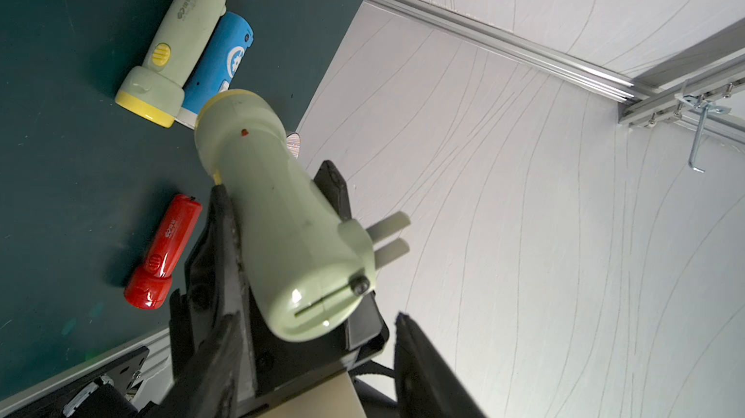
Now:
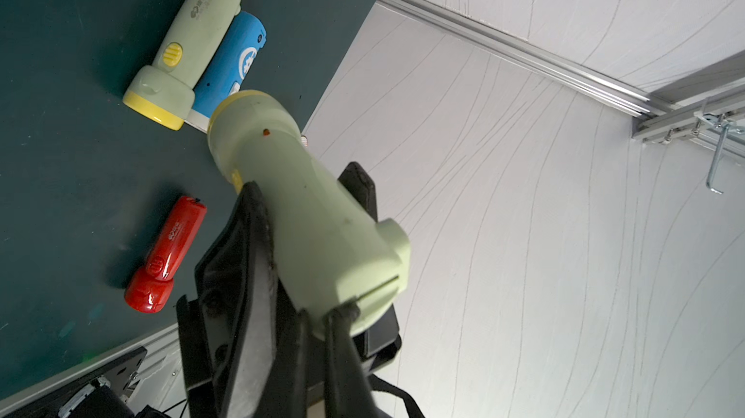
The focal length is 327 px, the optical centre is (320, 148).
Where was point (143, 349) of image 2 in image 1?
[145, 348]
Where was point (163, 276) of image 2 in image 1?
[162, 273]
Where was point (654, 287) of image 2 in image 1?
[645, 267]
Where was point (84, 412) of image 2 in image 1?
[88, 410]
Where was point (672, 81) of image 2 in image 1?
[653, 65]
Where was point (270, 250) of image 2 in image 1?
moved
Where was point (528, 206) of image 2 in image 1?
[519, 194]
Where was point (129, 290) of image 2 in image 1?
[128, 288]
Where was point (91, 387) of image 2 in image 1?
[94, 385]
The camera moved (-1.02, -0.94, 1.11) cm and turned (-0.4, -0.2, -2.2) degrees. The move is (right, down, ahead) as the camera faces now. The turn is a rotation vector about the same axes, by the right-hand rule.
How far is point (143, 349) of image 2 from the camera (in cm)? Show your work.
Same point in image 1: (145, 348)
Lens distortion: small, but non-square pixels can throw off triangulation
Estimated depth ≈ 47.0 cm
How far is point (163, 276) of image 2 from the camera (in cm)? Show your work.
Same point in image 1: (162, 273)
Lens distortion: small
With the camera's turn undone = (162, 273) rotated by (0.4, 0.2, 2.2) degrees = (159, 264)
Shift in y = 264 − 276 = -12 px
Pixels from centre = 264 − 148 = 116 px
Depth = (focal length × move down − pixels from centre × move ahead) ÷ shift = (327 × (-0.94) − 116 × 1.11) ÷ (-12) = (-307.38 − 128.76) ÷ (-12) = -436.14 ÷ (-12) = 36.3 cm
